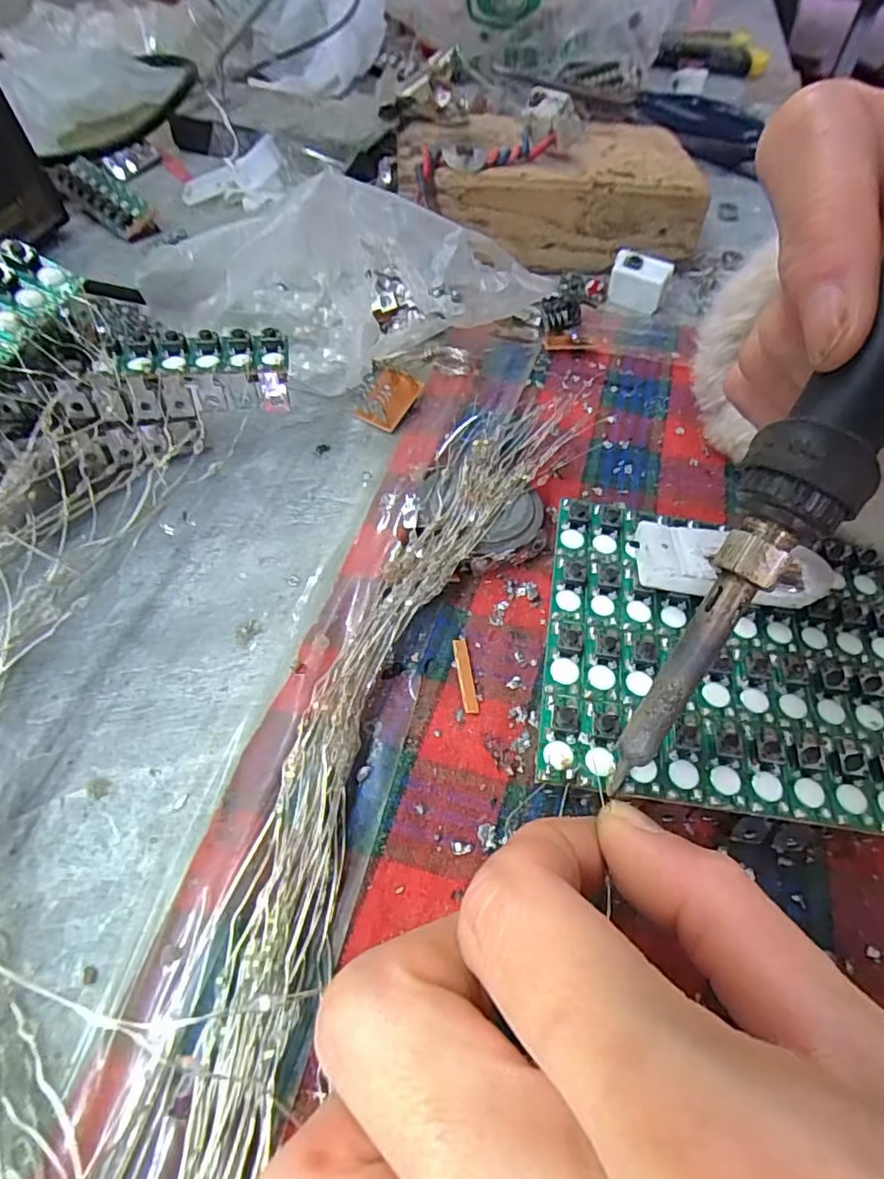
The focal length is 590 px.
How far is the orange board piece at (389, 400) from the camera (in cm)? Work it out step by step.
Endpoints: (406, 371), (370, 426)
True span ~ 2.4 cm
Span in pixels = sqrt((406 - 370)**2 + (426 - 371)**2) = 66 px
Distance = focal length * true span / span in pixels = 590 * 2.4 / 66 = 21.5 cm
